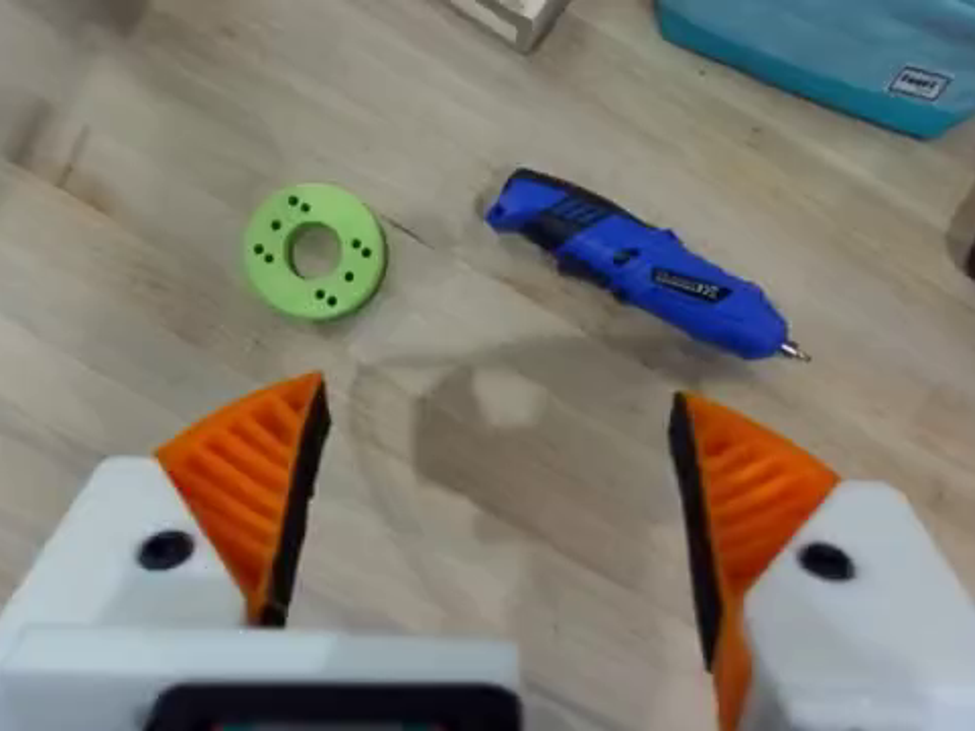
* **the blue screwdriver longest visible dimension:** 0.199 m
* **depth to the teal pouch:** 0.455 m
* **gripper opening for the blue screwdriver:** 0.050 m
